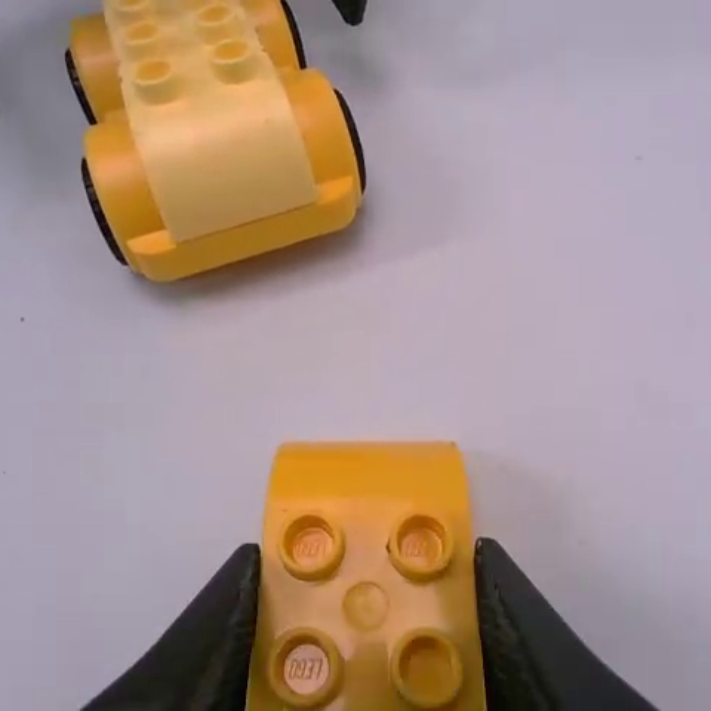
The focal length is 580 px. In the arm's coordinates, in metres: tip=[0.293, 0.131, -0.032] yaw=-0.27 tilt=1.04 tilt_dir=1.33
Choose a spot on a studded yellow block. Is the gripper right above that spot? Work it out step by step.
Studded yellow block: pixel (366, 628)
Where the gripper would land: (370, 575)
Error right in the picture ~ 0.000 m
Error up in the picture ~ -0.009 m
Picture right, in the arm's axes = (cos(yaw), sin(yaw)) = (cos(-0.27), sin(-0.27)) = (0.964, -0.267)
Picture up, in the arm's axes = (-sin(yaw), cos(yaw)) = (0.267, 0.964)
Move = error right * picture right + error up * picture up = 0.000 * (0.964, -0.267) + (-0.009) * (0.267, 0.964) = (-0.002, -0.009) m
Target = tip + move = (0.293, 0.131) + (-0.002, -0.009) = (0.291, 0.122) m
Distance to move = sqrt((-0.002)**2 + (-0.009)**2) = 0.009 m
Lined up (within 0.02 m)? 0.009 < 0.02, so yes
